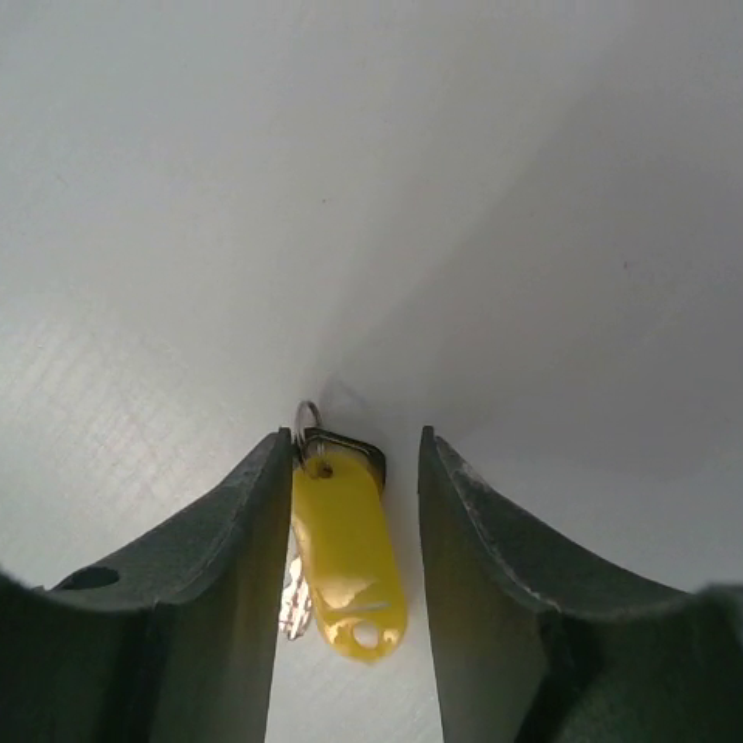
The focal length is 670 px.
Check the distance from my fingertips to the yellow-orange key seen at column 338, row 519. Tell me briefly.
Straight-line range from the fingertips to the yellow-orange key seen at column 338, row 519: 16 mm.
